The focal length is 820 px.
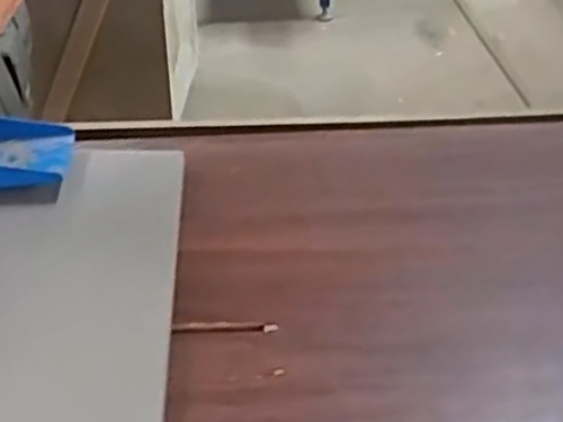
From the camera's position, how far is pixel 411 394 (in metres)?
0.780

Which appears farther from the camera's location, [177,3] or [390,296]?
[177,3]

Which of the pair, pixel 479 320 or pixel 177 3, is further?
pixel 177 3

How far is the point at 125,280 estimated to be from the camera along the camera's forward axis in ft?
2.921

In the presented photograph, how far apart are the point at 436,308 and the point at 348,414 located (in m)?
0.161

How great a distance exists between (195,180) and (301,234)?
0.154m

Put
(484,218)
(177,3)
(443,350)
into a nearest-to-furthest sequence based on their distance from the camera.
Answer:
(443,350) < (484,218) < (177,3)

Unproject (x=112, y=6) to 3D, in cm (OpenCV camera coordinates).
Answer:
(-47.8, -58.1, 226.0)

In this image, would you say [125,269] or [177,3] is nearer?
[125,269]

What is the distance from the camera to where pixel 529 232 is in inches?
36.06

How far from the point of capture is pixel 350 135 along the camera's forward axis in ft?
3.455

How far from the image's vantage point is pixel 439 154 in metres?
1.017

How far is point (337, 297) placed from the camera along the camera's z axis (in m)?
0.856

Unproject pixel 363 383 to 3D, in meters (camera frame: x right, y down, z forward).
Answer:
(0.070, 0.153, 0.784)

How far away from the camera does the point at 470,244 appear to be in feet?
2.976

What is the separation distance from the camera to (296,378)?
780 mm

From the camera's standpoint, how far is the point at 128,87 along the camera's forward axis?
2342 mm

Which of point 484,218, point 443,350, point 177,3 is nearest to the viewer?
point 443,350

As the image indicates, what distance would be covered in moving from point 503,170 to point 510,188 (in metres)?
0.034

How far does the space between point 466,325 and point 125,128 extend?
1.518ft

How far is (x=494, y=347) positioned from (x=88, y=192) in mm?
459

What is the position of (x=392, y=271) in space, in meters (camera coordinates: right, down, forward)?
(0.110, 0.060, 0.881)

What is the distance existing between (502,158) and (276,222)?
288 mm
